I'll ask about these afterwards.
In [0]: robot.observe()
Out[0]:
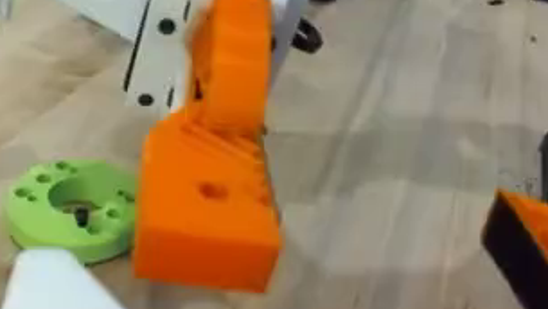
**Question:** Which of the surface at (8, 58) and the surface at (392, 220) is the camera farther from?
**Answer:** The surface at (8, 58)

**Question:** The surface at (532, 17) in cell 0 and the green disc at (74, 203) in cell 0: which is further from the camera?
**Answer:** The surface at (532, 17) in cell 0

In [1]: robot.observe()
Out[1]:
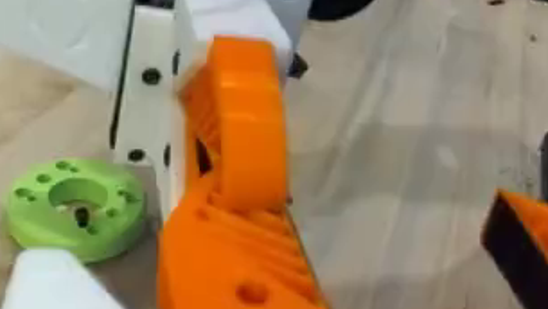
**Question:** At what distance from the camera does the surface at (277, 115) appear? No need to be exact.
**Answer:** 19cm

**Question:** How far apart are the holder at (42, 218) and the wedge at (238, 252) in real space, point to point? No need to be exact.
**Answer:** 24cm

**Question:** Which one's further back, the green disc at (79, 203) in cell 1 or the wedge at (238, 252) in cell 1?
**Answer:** The green disc

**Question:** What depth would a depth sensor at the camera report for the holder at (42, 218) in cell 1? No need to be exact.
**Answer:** 38cm

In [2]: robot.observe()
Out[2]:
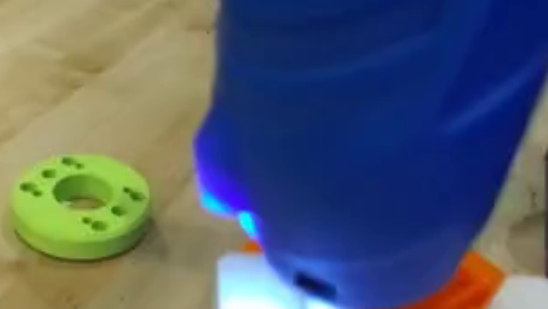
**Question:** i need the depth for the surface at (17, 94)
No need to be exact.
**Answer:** 52cm

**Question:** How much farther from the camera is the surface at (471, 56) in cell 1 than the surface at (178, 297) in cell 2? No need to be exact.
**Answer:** 37cm

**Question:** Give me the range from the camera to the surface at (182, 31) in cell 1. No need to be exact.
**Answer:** 22cm

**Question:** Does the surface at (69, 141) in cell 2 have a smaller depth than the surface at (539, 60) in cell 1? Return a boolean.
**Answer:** True

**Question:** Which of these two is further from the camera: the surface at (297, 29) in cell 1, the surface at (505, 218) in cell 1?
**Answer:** The surface at (297, 29) in cell 1

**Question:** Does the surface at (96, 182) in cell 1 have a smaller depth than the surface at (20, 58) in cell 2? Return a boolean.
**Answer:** True

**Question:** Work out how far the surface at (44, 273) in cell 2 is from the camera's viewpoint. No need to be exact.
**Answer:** 37cm

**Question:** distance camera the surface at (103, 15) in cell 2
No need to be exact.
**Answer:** 68cm

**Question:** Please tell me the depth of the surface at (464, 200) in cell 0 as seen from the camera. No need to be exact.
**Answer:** 51cm

